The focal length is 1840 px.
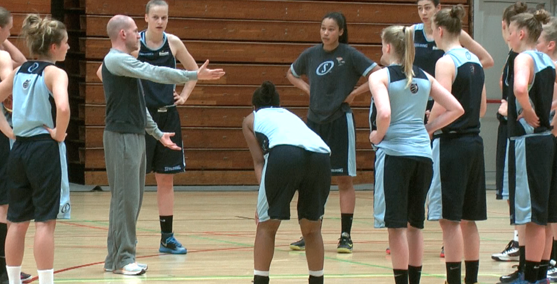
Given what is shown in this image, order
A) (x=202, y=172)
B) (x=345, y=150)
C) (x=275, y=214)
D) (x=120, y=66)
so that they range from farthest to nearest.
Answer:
1. (x=202, y=172)
2. (x=345, y=150)
3. (x=120, y=66)
4. (x=275, y=214)

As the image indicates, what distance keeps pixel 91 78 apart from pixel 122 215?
41.5 feet

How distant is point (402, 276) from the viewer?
9177 mm

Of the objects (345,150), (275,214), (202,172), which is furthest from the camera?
(202,172)

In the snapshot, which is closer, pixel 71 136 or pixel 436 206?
pixel 436 206

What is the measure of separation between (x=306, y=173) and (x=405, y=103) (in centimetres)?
65

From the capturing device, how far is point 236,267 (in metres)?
12.0

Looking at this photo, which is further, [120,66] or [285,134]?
[120,66]

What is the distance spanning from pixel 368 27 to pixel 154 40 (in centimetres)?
1276

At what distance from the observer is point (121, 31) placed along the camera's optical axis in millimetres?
10900

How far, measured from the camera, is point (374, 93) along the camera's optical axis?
9050 millimetres

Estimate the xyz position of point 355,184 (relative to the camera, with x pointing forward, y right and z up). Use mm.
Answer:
(26180, 1090, -608)

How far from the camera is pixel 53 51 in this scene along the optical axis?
30.7 ft

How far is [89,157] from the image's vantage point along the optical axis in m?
24.0

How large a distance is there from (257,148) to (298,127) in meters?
0.35

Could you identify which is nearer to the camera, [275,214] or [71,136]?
[275,214]

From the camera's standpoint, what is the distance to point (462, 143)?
31.8 feet

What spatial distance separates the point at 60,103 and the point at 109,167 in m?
2.39

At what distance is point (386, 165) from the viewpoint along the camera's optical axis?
918cm

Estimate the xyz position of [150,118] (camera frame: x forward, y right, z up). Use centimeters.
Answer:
(1164, -81, 15)

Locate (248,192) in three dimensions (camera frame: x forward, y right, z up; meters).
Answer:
(24.22, -0.40, -0.66)

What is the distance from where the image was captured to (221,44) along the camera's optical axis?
24.9 metres

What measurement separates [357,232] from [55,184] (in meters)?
7.37
